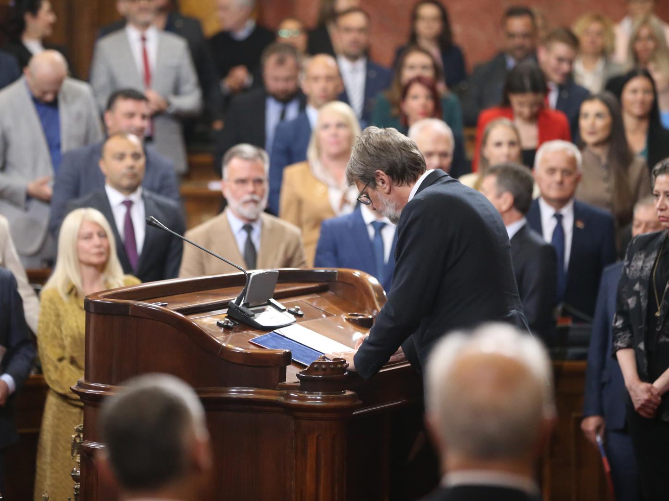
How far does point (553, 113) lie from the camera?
1215 cm

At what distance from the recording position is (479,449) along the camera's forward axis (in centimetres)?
300

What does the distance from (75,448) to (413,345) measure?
1387 mm

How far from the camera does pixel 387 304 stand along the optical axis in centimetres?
591

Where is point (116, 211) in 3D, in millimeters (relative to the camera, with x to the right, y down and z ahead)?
(-1072, -193, 10123)

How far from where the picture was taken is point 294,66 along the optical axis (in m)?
13.1

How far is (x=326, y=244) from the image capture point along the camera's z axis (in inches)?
372

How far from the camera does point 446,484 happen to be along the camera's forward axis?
3093mm

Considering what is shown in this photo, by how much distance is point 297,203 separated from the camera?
10923mm

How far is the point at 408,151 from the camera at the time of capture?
6198mm

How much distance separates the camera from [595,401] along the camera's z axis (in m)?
8.62

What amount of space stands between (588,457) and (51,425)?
105 inches

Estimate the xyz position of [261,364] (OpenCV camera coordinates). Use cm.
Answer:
(-20, 32, 566)

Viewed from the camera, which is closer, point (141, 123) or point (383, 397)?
point (383, 397)

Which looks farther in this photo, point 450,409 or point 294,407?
point 294,407

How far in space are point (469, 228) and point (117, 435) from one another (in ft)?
9.62

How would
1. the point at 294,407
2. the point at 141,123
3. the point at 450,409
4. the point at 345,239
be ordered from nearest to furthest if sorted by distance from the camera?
the point at 450,409, the point at 294,407, the point at 345,239, the point at 141,123

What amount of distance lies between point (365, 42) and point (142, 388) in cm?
1086

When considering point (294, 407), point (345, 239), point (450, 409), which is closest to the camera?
point (450, 409)

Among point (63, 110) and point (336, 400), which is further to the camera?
point (63, 110)

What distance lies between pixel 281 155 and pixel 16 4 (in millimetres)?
2412

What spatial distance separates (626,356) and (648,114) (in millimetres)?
4831

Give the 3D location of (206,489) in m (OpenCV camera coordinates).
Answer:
(-0.21, 0.40, 3.41)
